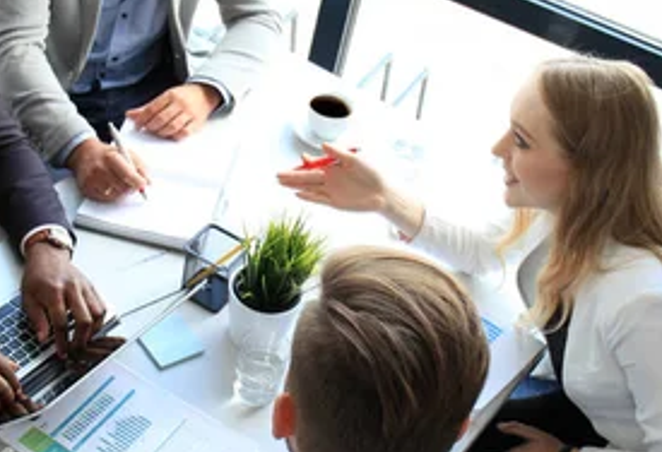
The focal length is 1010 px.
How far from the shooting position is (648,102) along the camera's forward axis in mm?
1587

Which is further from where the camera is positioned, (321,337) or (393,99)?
(393,99)

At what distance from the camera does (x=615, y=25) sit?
2.58 m

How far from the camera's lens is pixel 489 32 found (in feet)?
9.19

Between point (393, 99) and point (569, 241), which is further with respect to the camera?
point (393, 99)

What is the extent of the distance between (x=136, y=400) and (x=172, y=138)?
70cm

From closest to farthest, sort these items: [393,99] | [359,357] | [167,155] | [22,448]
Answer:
1. [359,357]
2. [22,448]
3. [167,155]
4. [393,99]

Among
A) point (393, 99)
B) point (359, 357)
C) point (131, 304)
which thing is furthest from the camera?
point (393, 99)

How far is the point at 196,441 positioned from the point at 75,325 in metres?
0.25

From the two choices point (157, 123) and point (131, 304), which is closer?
point (131, 304)

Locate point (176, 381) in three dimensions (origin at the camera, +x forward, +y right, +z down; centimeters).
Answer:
(146, -23, 23)

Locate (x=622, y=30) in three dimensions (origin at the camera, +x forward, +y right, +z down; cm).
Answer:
(257, 72, -49)

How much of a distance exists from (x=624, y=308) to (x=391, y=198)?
48cm

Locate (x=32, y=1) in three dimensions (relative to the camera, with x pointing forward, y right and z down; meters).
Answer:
(2.08, -0.62, -0.47)

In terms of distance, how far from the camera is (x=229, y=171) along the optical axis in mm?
1892

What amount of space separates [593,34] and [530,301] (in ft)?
3.42

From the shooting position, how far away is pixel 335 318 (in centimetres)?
100

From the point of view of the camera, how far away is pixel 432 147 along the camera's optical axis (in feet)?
6.89

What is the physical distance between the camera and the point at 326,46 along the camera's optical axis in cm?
301

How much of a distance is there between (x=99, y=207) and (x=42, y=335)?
359 millimetres

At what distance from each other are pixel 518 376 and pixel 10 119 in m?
1.00

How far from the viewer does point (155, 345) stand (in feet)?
4.93

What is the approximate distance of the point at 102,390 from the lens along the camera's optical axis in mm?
1407
